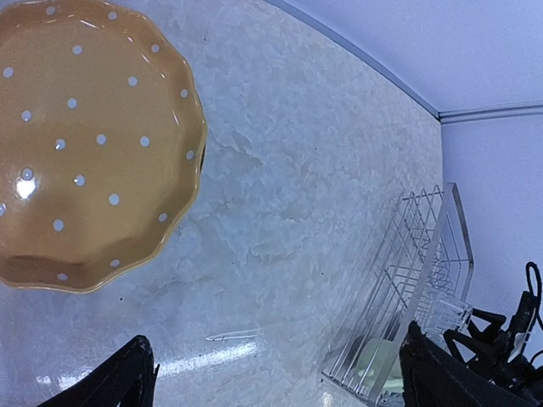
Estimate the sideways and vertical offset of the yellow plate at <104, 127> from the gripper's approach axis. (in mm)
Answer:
The sideways and vertical offset from the gripper's axis to the yellow plate at <104, 127> is 111 mm left and 56 mm up.
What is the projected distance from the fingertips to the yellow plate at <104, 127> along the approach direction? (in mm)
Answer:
The yellow plate at <104, 127>: 116 mm.
